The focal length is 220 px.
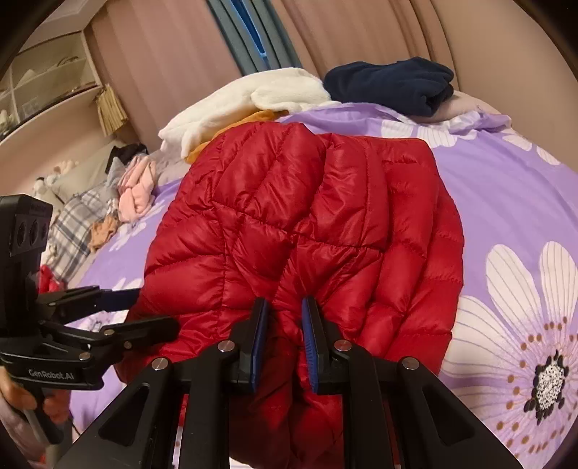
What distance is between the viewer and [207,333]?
0.12m

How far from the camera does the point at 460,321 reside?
11.5 centimetres

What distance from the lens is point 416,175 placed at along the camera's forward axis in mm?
128

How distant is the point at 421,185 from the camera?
0.12 m

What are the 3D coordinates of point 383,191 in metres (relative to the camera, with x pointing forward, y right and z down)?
(0.121, 0.056, -0.033)

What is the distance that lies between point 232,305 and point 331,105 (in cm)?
50.4

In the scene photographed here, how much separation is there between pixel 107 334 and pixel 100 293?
0.08 meters

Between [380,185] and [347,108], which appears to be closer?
[380,185]

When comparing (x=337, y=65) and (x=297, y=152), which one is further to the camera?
(x=337, y=65)

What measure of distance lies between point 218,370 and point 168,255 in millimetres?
98

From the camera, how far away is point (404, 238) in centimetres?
11.3

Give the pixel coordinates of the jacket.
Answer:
(307, 224)

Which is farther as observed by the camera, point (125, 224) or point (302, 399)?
point (125, 224)

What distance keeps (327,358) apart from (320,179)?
0.10 meters

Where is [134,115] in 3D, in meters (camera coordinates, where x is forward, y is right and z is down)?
(1.216, -1.202, -1.037)

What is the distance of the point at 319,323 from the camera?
9.0 centimetres

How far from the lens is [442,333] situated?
0.297ft

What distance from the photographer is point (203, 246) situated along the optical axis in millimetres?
128
